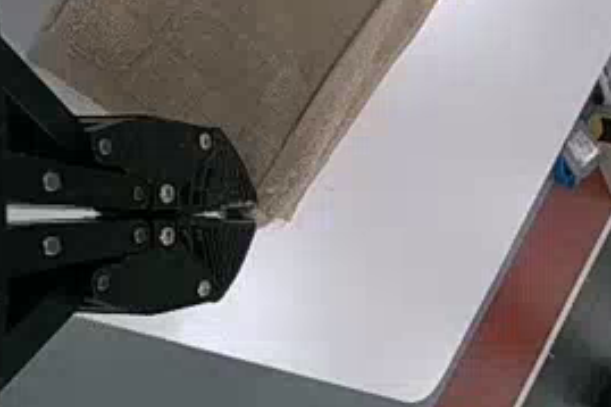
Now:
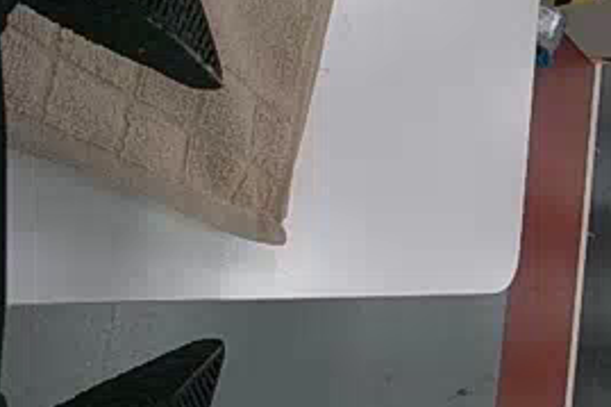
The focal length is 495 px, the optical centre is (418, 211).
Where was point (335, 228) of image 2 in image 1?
[286, 310]
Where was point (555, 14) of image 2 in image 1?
[594, 148]
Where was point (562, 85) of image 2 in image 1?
[577, 210]
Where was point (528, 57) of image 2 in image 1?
[519, 214]
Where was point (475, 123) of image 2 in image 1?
[447, 257]
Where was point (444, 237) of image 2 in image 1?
[378, 342]
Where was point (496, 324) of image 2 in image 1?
[426, 404]
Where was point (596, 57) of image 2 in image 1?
out of view
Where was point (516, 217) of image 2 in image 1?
[453, 343]
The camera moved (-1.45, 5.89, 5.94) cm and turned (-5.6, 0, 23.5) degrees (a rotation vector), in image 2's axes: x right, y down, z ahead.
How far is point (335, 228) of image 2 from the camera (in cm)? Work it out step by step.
Same point in image 1: (286, 310)
Lens distortion: small
Without the rotation = (286, 310) rotated by (5.6, 0, -23.5) degrees = (328, 305)
Disparity in y = 305 - 228 = 77 px
Pixels from centre = 305 - 211 = 94 px
Depth = (focal length · move down - pixels from centre · move ahead) / disparity = (495 · 5.89 - 94 · 5.94) / 77 = (2915.55 - 558.36) / 77 = 2357.19 / 77 = 30.6 cm
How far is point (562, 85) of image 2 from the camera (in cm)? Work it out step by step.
Same point in image 1: (577, 210)
Lens distortion: small
Without the rotation = (577, 210) rotated by (5.6, 0, -23.5) degrees = (555, 99)
Disparity in y = 99 - 85 = 14 px
Pixels from centre = 99 - 211 = -112 px
Depth = (focal length · move down - pixels from centre · move ahead) / disparity = (495 · 5.89 - (-112) · 5.94) / 14 = (2915.55 - (-665.28)) / 14 = 3580.83 / 14 = 255.8 cm
